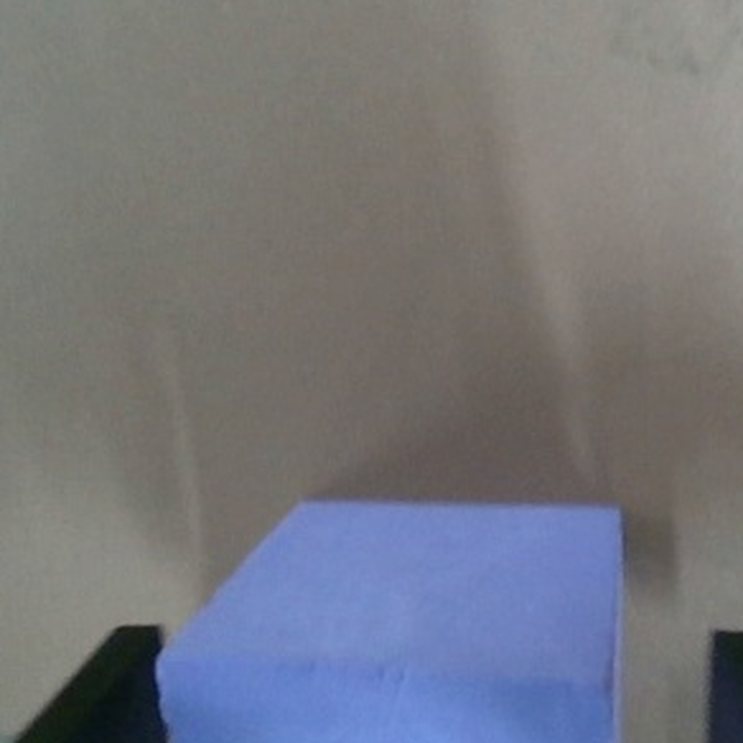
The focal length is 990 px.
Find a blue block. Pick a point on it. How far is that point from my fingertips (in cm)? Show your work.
Where the fingertips would meet: pixel (437, 694), depth ≈ 16.4 cm
Blue block: pixel (393, 698), depth ≈ 12.2 cm
Forward = object depth - fingertip depth = 12.2 - 16.4 = -4.2 cm
Right of the fingertips ≈ -0.3 cm
Down from the fingertips ≈ -1.5 cm
Distance = √(forward² + right² + down²) = √((-4.2)² + (-0.3)² + (-1.5)²) = 4.5 cm
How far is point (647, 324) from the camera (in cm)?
17.0
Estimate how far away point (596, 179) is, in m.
0.167
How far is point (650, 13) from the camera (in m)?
0.162
